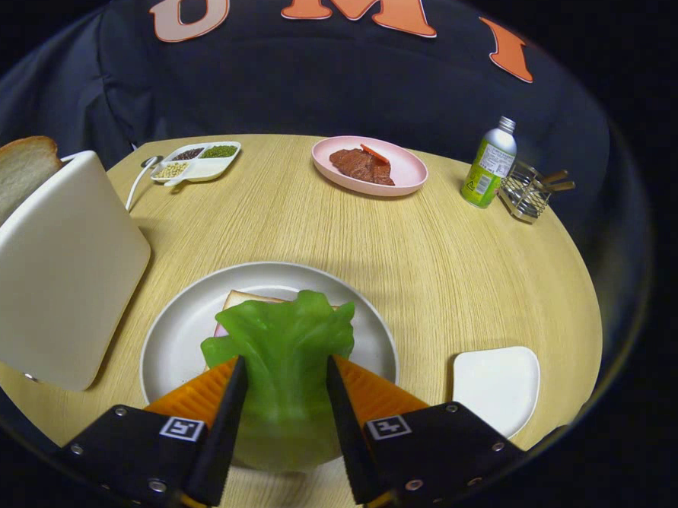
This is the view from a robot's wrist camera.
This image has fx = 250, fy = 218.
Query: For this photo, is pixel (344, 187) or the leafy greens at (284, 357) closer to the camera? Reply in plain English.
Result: Looks like the leafy greens at (284, 357).
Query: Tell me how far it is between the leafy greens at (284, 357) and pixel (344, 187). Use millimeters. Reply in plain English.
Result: That's roughly 320 millimeters.
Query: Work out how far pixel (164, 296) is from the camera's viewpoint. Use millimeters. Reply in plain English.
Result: Around 202 millimeters.
